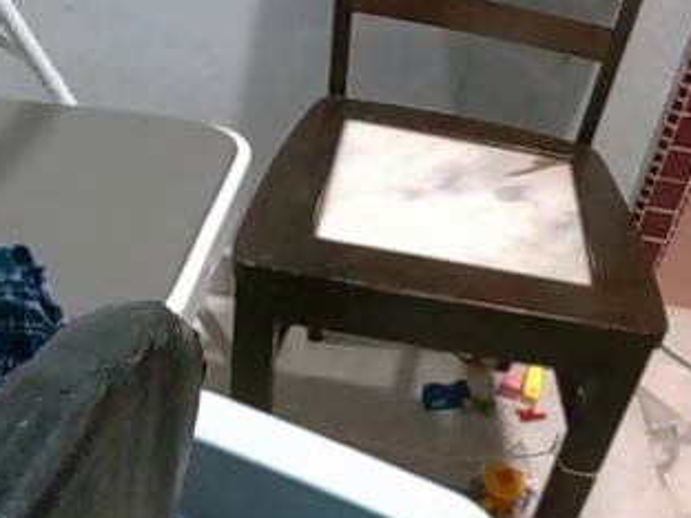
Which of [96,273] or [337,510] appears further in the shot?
[96,273]

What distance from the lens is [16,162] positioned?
95.1 centimetres

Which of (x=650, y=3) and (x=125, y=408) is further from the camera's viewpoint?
(x=650, y=3)

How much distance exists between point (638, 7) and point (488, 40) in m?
0.207

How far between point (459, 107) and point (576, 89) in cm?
15.9

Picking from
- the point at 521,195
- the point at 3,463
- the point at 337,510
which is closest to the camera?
the point at 3,463

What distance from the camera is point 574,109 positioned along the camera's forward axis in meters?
1.222

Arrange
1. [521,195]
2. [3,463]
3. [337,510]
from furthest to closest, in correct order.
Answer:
[521,195] → [337,510] → [3,463]

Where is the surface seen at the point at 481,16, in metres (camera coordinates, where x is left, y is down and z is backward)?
(-0.162, -0.284, -1.082)

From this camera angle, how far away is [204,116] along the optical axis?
1.307 meters

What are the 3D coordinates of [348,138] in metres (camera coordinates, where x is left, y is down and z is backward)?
(-0.005, -0.135, -1.049)

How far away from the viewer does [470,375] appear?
1371 mm

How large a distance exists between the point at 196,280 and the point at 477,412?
2.027 ft

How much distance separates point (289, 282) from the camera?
83.4cm

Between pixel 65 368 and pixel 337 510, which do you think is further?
pixel 337 510

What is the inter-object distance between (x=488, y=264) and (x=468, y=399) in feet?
1.611

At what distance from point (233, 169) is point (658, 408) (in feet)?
2.630

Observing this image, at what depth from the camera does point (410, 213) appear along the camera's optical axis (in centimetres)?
93.8

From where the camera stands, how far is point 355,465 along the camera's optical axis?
37.1 centimetres

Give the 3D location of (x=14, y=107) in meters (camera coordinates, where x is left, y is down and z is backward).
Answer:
(0.357, -0.162, -1.047)

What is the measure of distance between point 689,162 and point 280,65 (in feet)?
1.880

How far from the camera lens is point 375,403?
1.299m

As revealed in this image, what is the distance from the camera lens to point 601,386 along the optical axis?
33.93 inches
